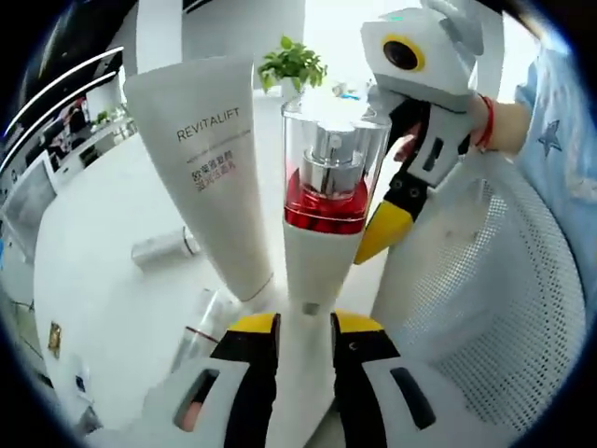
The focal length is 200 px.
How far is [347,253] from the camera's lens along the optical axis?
8.9cm

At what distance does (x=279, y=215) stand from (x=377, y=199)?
0.504 ft

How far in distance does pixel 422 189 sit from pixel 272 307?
158 mm

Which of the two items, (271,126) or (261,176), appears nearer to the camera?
(261,176)

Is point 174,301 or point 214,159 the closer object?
point 214,159

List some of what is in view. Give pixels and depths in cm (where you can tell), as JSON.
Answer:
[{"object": "white Revitalift tube", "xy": [210, 169], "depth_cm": 7.3}, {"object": "silver tube", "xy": [163, 247], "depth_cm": 17.9}, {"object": "red band", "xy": [200, 331]}, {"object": "pump bottle", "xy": [321, 201], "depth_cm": 7.6}, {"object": "small plant", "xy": [291, 63], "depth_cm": 77.0}, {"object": "white mesh basket", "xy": [486, 299]}]

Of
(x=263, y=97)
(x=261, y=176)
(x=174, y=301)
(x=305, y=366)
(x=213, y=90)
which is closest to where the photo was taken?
(x=213, y=90)

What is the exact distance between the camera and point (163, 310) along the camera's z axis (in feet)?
0.512

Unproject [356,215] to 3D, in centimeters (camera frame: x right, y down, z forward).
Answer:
(2.2, -0.4, 7.9)

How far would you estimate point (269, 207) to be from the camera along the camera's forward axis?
27.2 centimetres

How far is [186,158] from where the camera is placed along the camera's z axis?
6.1 cm

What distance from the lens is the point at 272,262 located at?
20.9 cm

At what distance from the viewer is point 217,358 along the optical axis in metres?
0.055

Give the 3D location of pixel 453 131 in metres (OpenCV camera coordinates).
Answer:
(0.095, -0.058, 0.087)

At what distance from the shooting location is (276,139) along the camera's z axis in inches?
18.06

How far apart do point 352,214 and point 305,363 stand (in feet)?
0.445

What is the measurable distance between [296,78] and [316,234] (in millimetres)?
1038

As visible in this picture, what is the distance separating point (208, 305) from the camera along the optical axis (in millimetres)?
145
